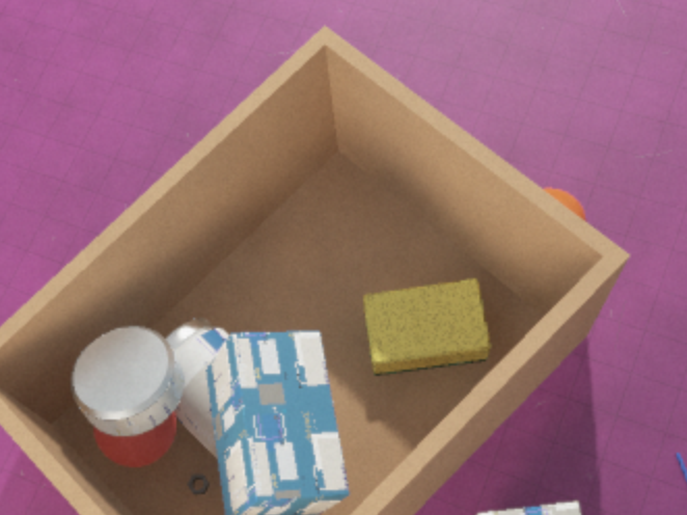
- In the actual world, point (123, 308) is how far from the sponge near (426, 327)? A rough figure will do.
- 0.26 metres
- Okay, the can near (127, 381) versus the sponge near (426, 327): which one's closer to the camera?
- The can
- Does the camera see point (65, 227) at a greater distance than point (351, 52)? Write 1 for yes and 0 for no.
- 1
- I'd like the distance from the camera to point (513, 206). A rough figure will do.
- 0.75 metres
